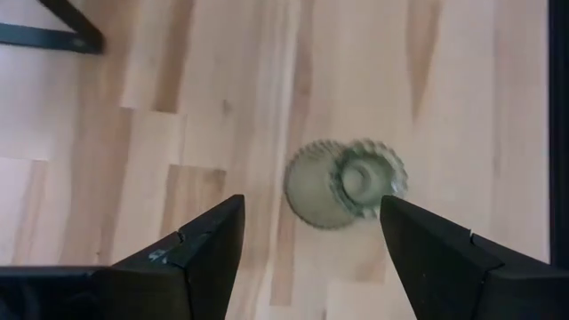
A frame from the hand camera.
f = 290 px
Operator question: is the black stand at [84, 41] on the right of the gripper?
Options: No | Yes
No
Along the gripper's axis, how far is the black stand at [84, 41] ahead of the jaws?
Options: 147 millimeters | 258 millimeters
147 millimeters
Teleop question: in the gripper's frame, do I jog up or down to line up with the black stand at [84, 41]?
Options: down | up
up
